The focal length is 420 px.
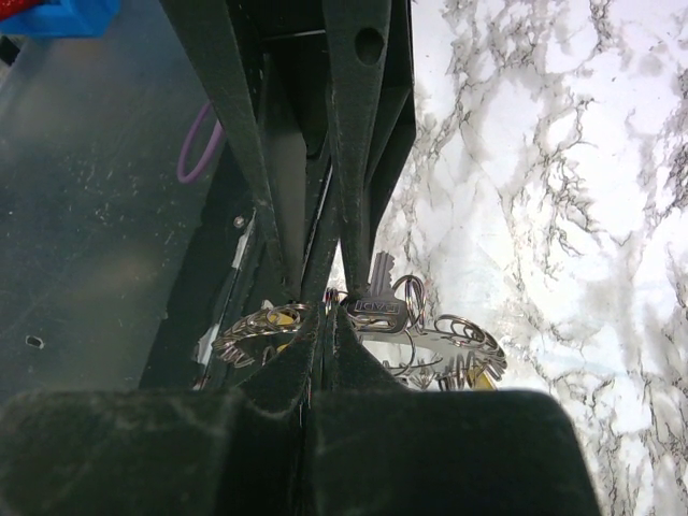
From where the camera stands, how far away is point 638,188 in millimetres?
380

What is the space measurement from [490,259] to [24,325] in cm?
48.0

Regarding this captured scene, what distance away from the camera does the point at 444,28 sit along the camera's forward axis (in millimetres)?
487

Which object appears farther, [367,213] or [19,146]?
[19,146]

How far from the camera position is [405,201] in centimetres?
41.6

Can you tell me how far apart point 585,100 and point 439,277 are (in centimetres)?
24.0

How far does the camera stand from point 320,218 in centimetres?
43.1

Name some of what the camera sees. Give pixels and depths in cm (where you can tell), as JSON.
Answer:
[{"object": "silver key", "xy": [373, 307], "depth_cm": 16.0}, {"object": "keyring", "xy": [457, 348]}]

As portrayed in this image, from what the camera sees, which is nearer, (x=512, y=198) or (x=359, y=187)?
(x=359, y=187)

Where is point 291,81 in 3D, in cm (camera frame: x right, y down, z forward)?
(-2.1, -6.8, 16.0)

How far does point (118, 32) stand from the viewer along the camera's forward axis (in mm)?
585

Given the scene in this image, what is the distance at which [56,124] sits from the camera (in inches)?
21.34

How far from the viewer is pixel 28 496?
30 mm

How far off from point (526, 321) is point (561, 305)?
0.109ft

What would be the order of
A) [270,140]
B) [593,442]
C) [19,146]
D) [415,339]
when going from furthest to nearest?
1. [19,146]
2. [593,442]
3. [415,339]
4. [270,140]

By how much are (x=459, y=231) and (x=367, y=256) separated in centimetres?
26.8

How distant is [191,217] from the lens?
0.452 m

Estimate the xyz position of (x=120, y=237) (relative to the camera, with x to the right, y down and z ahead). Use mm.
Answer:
(-248, -25, 460)
